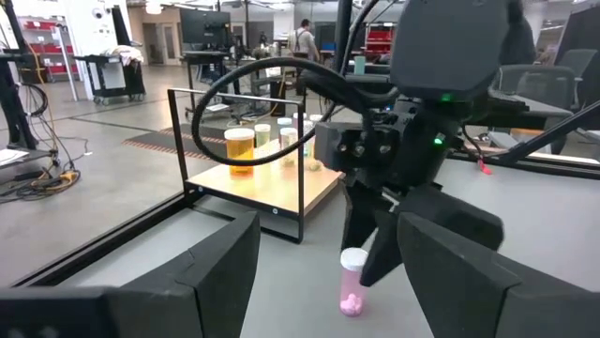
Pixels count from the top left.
the small pink bottle left-right relation to gripper = right
distance from camera to the small pink bottle = 28 cm
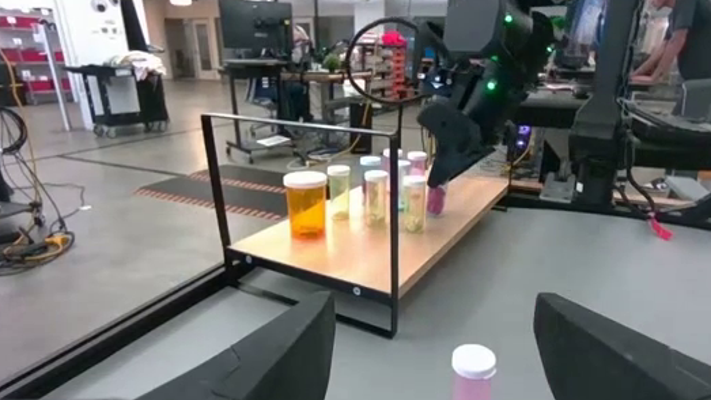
distance from camera to the small pink bottle near (435, 199) = 55 cm
